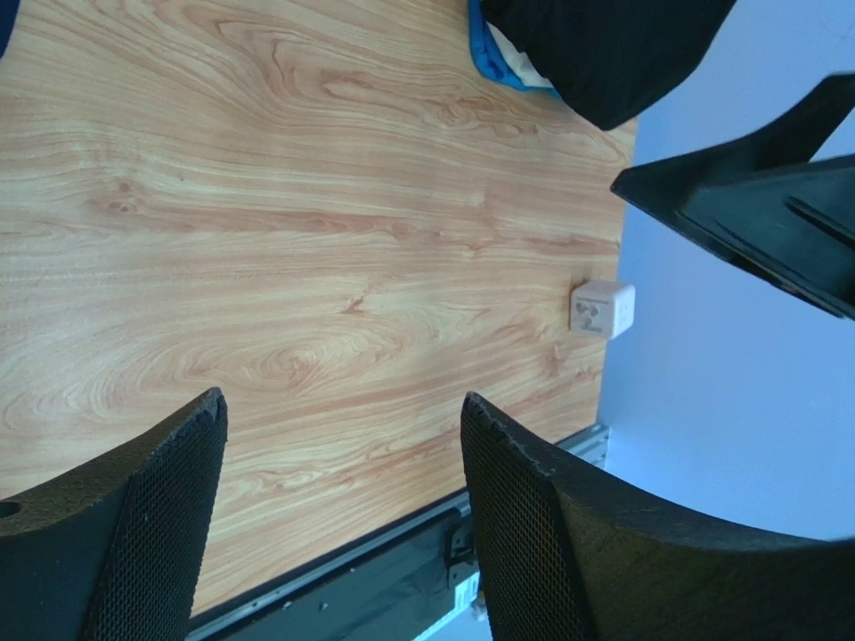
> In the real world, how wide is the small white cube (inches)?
3.0
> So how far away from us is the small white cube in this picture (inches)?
27.0
